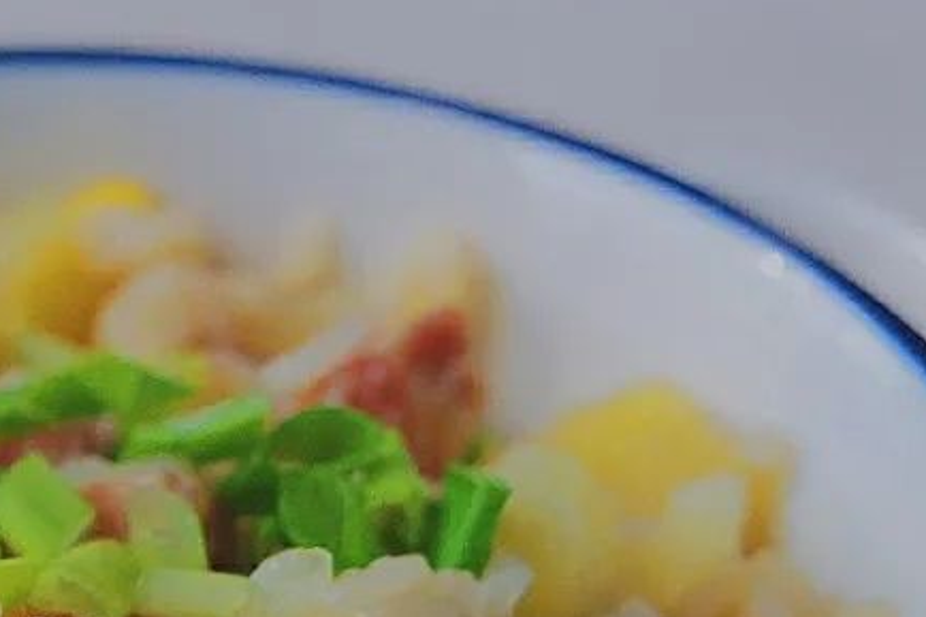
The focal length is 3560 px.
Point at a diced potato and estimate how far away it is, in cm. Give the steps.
Pixel: (664, 453)
Edges: (562, 417), (781, 496)
Size in pixels = sqrt((781 - 562)^2 + (496 - 417)^2) = 233 px
True size ≈ 1.7 cm
Distance from the camera = focal length * true size / size in pixels = 3560 * 1.7 / 233 = 26.0 cm
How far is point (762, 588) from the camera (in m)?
0.25
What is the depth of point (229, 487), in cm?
25.0
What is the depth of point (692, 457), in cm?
25.8
